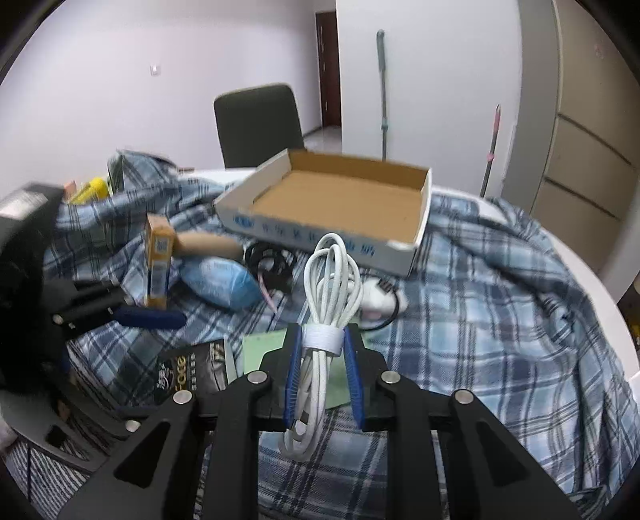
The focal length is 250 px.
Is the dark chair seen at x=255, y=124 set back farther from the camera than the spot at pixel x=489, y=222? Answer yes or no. yes
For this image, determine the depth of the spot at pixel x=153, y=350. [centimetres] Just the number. 17.9
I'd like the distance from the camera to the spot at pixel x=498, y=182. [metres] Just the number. 1.027
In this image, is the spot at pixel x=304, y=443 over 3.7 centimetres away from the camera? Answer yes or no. yes
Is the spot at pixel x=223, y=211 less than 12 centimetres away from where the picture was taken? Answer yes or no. no
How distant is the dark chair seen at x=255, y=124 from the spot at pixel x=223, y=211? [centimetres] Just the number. 84.4
